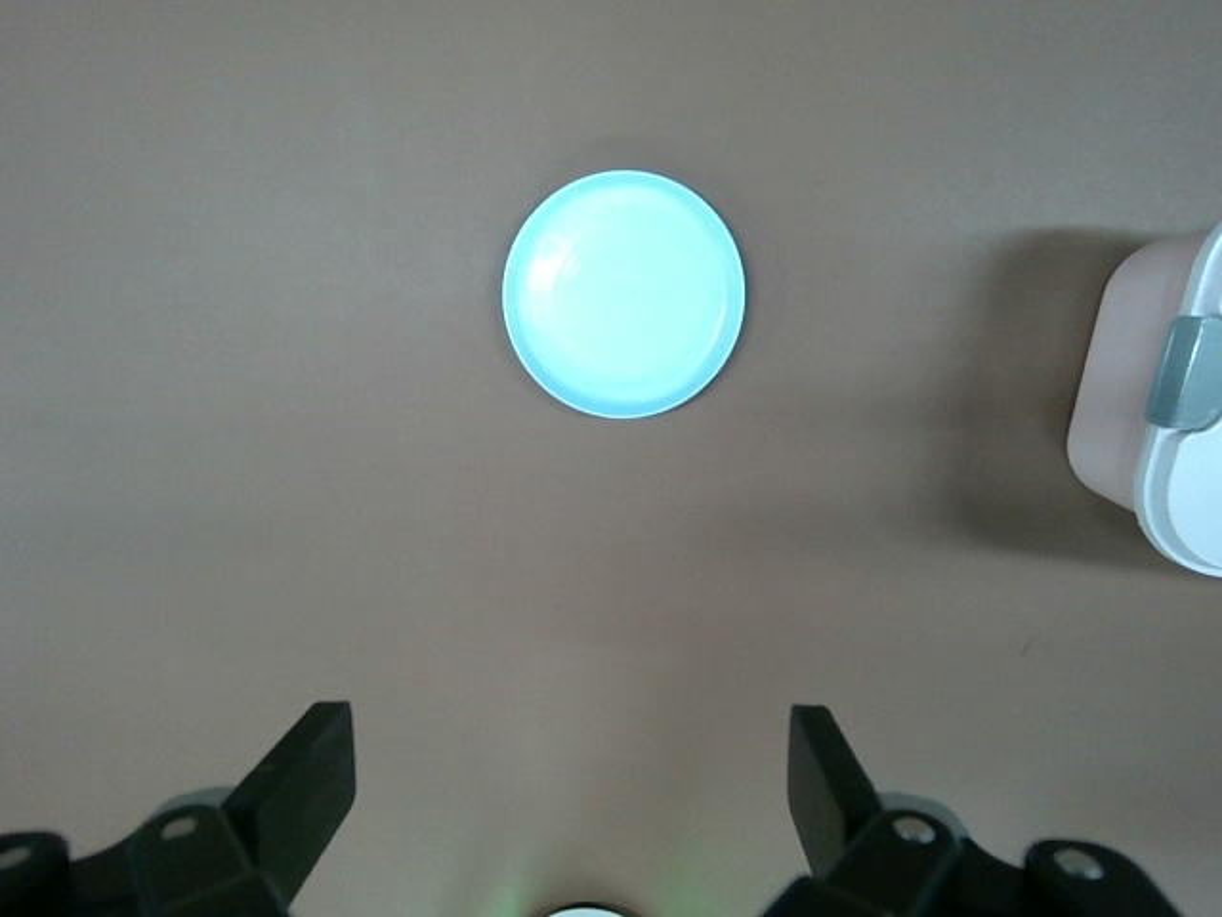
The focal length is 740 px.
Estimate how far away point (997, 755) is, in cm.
64.8
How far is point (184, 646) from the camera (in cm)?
66.3
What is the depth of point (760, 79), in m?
0.548
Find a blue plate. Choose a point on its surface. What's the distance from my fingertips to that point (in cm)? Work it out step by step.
Where the fingertips would meet: pixel (570, 746), depth ~ 16.4 cm
Blue plate: pixel (625, 287), depth ~ 57.4 cm
Forward = object depth - fingertip depth = 57.4 - 16.4 = 41.0 cm
Right of the fingertips ~ 1.7 cm
Down from the fingertips ~ -20.1 cm
Total distance = sqrt(forward**2 + right**2 + down**2) = sqrt(41.0**2 + 1.7**2 + (-20.1)**2) = 45.7 cm
